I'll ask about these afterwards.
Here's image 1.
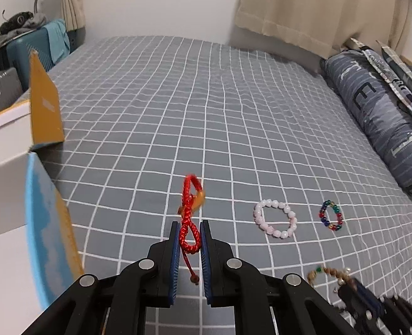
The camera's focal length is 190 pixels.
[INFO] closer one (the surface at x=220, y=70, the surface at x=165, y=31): the surface at x=220, y=70
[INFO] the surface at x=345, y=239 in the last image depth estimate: 27.4cm
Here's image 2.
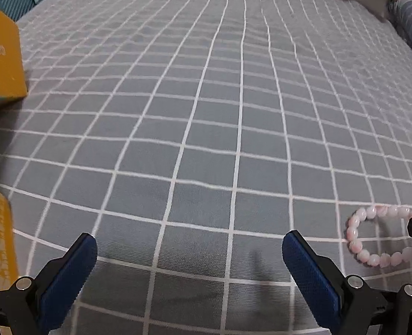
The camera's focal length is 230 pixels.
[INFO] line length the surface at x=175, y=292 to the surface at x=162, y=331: 2.9cm
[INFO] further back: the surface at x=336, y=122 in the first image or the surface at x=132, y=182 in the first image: the surface at x=336, y=122 in the first image
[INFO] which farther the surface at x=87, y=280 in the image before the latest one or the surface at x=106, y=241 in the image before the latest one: the surface at x=106, y=241 in the image before the latest one
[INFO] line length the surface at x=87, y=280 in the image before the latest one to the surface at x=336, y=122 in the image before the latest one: 88.3cm
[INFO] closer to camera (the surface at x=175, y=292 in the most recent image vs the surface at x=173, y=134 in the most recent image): the surface at x=175, y=292 in the most recent image
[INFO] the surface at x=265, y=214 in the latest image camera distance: 17.6cm
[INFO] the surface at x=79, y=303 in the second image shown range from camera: 12.1cm
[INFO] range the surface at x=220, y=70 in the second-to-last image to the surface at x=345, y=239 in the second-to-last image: 72.1cm
